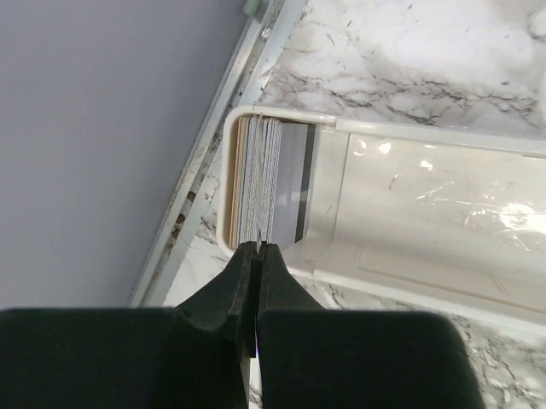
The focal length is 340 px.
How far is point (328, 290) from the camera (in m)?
0.269
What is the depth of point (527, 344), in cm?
22.7
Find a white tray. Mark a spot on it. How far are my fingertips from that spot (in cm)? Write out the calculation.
Where the fingertips would meet: pixel (260, 251), depth ≈ 14.9 cm
White tray: pixel (427, 216), depth ≈ 22.8 cm
Ahead = object depth - fingertip depth = 22.8 - 14.9 = 7.9 cm
Right of the fingertips ≈ 11.1 cm
Down from the fingertips ≈ -1.3 cm
Straight-line distance = √(ahead² + right² + down²) = √(7.9² + 11.1² + (-1.3)²) = 13.7 cm
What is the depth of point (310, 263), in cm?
21.7
